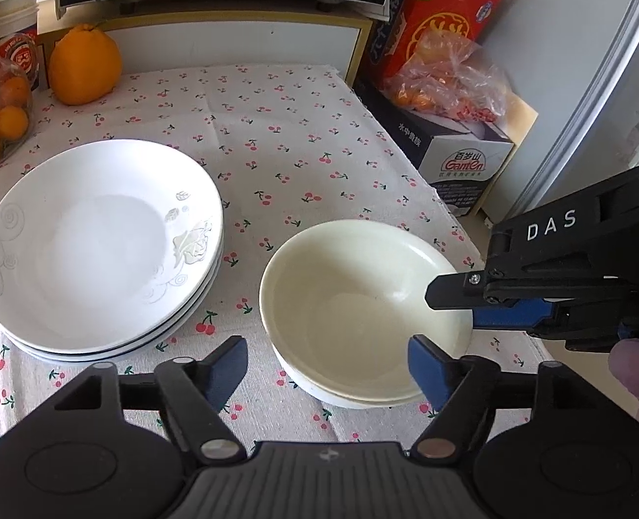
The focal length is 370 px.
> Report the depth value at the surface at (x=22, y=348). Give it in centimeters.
14.6 cm
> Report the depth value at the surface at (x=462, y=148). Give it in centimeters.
65.1 cm
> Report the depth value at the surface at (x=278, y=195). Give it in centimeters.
31.1 cm
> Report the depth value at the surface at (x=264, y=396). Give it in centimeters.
20.2 cm
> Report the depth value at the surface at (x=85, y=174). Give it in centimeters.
23.4 cm
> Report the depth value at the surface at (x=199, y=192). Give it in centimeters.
23.7 cm
